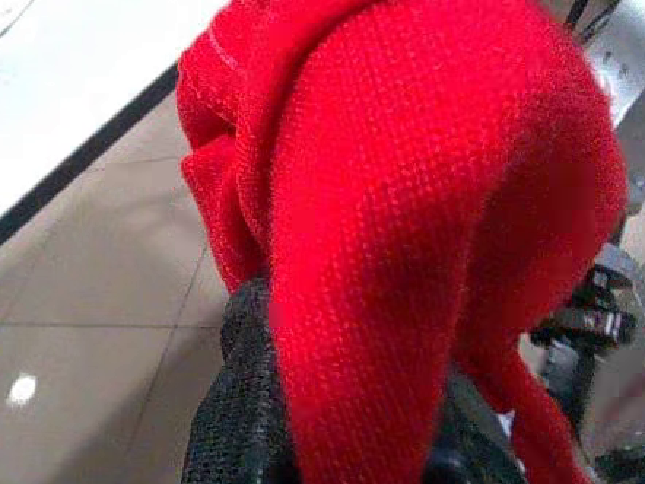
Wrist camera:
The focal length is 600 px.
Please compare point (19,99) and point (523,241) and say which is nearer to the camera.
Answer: point (523,241)
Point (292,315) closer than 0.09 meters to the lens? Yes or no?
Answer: Yes.
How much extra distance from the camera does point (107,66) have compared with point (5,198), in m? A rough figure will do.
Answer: 0.08
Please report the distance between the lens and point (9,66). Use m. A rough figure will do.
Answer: 0.55
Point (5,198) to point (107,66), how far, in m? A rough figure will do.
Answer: 0.14
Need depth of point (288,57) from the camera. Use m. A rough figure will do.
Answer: 0.06
